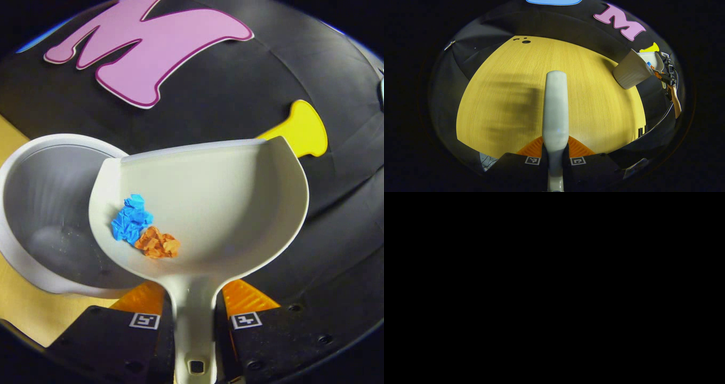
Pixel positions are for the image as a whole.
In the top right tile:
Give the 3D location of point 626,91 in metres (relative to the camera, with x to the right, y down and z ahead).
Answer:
(0.494, -0.050, 0.426)

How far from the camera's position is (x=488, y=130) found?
0.173 metres

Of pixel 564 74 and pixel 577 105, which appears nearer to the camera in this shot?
pixel 564 74

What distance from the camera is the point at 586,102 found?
300 mm

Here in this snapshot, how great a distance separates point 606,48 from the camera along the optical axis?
46.9 cm

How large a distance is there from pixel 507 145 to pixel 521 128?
71 mm

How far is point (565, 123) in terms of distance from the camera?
0.113 meters

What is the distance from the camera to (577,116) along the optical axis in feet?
0.861

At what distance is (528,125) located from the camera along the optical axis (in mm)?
215

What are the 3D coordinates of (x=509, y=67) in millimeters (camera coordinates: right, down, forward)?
(-178, -136, 288)

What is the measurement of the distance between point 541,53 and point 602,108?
408mm

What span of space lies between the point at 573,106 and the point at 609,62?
1.938 ft

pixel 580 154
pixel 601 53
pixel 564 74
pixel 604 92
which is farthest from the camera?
pixel 601 53

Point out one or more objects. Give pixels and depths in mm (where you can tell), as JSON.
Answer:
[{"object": "dustpan", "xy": [653, 60]}, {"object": "bin", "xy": [630, 71]}, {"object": "cable", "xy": [661, 120]}, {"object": "white broom handle", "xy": [555, 106], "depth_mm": 120}, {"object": "wooden desktop", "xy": [503, 92], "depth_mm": 238}]

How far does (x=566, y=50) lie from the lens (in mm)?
447

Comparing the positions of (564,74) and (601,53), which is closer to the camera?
(564,74)

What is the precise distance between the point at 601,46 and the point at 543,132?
71.4 centimetres

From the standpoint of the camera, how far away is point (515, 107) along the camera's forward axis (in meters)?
0.229
